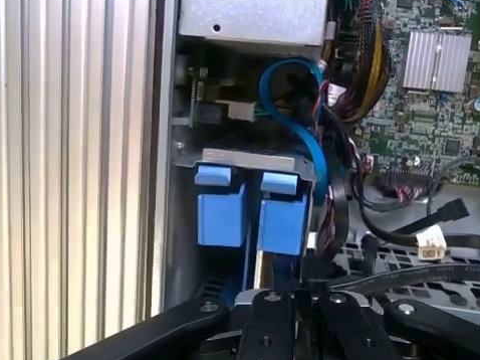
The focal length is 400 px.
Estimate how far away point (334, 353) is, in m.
0.097
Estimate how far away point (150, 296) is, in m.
0.191
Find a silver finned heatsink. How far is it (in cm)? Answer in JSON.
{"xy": [437, 62], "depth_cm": 28.8}
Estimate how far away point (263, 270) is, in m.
0.202
